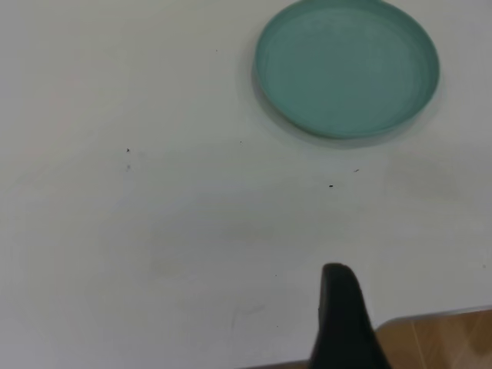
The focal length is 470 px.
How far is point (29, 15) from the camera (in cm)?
57.2
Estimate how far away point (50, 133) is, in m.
0.501
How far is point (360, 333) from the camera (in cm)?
9.3
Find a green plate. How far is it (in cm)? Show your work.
Location: (347, 68)
Edge pixels: (255, 69), (438, 69)
Size in pixels = 438 − 255 = 183 px
Real size ≈ 19.8 cm
Depth = focal length × real size / size in pixels = 470 × 19.8 / 183 = 50.9 cm
